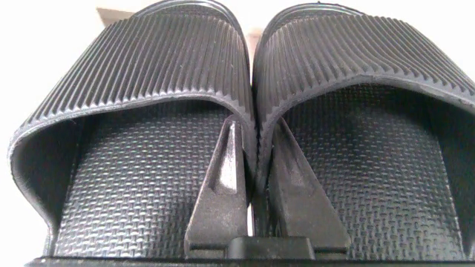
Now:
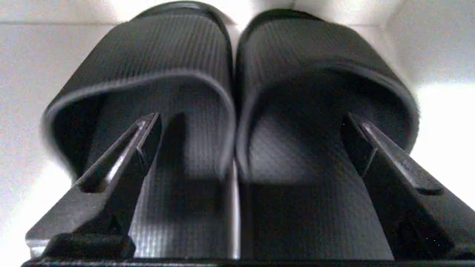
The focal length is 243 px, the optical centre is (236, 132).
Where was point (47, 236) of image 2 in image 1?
on the gripper
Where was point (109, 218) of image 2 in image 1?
on the gripper
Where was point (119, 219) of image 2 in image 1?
on the gripper
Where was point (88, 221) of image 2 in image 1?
on the gripper
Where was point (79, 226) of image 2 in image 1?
on the gripper
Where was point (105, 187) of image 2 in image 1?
on the gripper
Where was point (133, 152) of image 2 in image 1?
on the gripper
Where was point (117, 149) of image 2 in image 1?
on the gripper
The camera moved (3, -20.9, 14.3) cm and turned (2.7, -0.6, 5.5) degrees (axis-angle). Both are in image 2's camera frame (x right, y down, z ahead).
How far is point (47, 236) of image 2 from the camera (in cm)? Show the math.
Same point in image 1: it moves with the camera, so can't triangulate
Depth by eye ≈ 6.1 cm
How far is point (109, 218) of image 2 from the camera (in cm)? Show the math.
Same point in image 1: it moves with the camera, so can't triangulate
Depth by eye ≈ 7.5 cm
